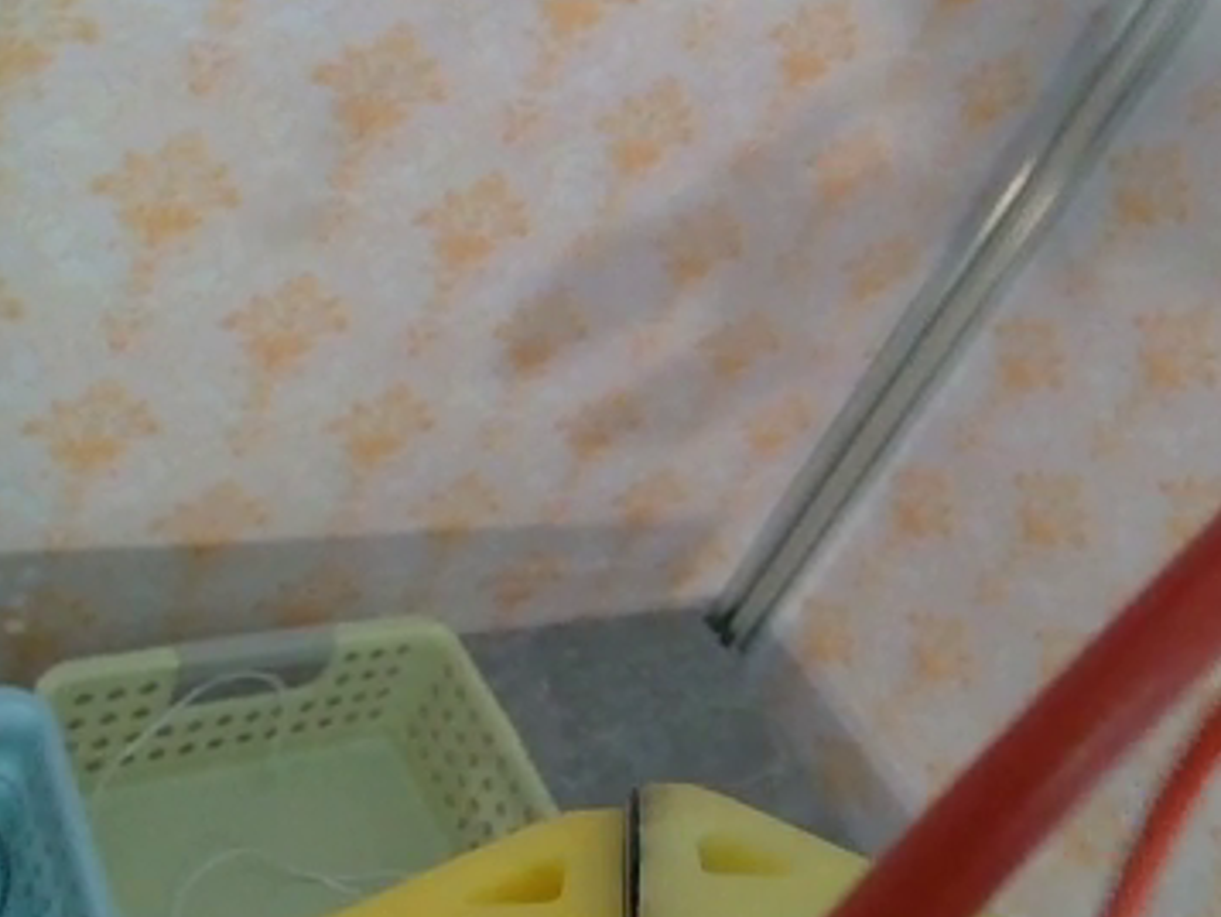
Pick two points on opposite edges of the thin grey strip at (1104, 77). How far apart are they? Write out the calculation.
Real span ≈ 4.6 cm
Opposite edges: (1070, 55), (1138, 100)
Span in pixels = sqrt((1138 - 1070)^2 + (100 - 55)^2) = 82 px
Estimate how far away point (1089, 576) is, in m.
0.782
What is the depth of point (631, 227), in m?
0.676
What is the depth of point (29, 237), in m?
0.510
